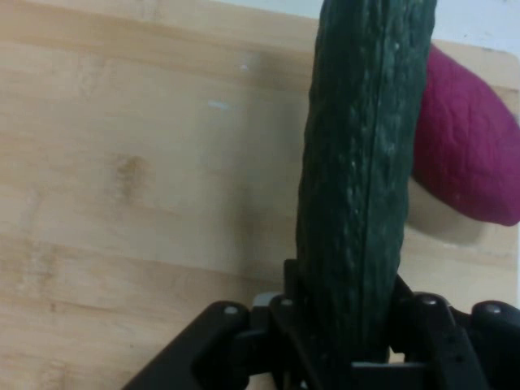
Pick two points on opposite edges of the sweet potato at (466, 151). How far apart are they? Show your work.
Physical size ≈ 6.1 cm
Endpoints: (466, 69), (466, 215)
Apparent size = 215 − 69 = 146 px
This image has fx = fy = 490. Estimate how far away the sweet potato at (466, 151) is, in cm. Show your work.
Depth = focal length × physical size / apparent size = 490 × 6.1 / 146 = 20.5 cm
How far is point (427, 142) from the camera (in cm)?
20.2
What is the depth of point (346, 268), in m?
0.134
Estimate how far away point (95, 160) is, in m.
0.229
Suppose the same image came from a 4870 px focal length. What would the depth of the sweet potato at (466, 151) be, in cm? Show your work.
Depth = focal length × physical size / apparent size = 4870 × 6.1 / 146 = 203.5 cm
